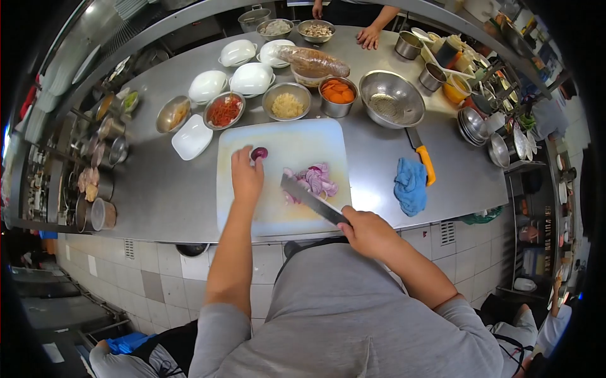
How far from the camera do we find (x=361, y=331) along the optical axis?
19.6cm

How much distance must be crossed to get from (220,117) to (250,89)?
149mm

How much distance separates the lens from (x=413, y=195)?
526mm

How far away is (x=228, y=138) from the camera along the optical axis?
581mm

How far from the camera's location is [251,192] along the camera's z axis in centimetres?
43.6

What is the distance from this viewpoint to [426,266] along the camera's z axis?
0.298 metres

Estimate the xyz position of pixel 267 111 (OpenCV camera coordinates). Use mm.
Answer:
(-102, -255, 572)

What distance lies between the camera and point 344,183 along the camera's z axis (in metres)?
0.544

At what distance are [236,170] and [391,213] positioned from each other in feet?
1.552

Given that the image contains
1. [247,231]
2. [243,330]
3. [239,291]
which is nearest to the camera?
[243,330]

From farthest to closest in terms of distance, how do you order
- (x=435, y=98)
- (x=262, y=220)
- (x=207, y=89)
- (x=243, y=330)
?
1. (x=435, y=98)
2. (x=207, y=89)
3. (x=262, y=220)
4. (x=243, y=330)

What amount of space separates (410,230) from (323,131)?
1.250 meters

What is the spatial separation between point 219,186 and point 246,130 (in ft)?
0.630

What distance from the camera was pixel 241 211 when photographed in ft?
1.338

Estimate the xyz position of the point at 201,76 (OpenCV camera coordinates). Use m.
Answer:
(-0.379, -0.446, 0.590)

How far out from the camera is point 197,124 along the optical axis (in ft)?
1.960

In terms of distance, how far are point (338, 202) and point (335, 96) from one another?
0.329m

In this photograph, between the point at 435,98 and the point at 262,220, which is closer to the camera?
the point at 262,220

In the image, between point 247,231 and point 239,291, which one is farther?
point 247,231

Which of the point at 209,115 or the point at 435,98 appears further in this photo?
the point at 435,98

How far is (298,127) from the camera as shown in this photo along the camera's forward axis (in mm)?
568

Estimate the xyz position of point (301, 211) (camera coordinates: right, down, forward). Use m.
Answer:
(0.007, 0.054, 0.523)

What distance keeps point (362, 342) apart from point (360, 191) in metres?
0.492
